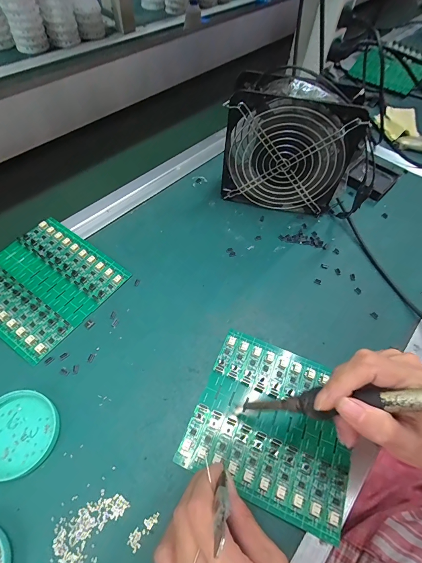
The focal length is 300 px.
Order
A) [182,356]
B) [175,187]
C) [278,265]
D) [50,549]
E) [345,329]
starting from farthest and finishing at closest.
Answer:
[175,187] > [278,265] > [345,329] > [182,356] > [50,549]

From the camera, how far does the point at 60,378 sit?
290 millimetres

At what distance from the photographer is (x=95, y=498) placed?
24.1 centimetres

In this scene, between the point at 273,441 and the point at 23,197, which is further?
the point at 23,197

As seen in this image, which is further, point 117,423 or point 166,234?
point 166,234

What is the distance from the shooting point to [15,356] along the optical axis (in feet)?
0.980

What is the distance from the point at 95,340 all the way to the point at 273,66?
644 millimetres

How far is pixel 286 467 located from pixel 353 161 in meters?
0.450

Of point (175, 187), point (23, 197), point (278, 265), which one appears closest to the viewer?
point (278, 265)

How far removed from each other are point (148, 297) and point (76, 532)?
0.209 meters

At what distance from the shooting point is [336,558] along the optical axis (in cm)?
34.9

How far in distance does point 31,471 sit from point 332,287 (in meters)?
0.349

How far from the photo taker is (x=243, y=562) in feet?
0.569

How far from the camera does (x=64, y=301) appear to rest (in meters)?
0.332

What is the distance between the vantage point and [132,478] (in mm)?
251

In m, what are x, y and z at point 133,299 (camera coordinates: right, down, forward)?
(-0.087, 0.021, 0.343)

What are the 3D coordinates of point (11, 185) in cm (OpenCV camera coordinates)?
(-32.3, -15.5, 49.1)

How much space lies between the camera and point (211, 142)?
466 millimetres

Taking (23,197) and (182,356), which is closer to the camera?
(182,356)

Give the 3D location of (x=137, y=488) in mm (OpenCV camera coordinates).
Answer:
(-60, 168, 247)

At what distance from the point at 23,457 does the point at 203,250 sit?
0.273m

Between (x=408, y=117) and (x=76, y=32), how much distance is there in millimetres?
717

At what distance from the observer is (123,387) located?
0.951 feet
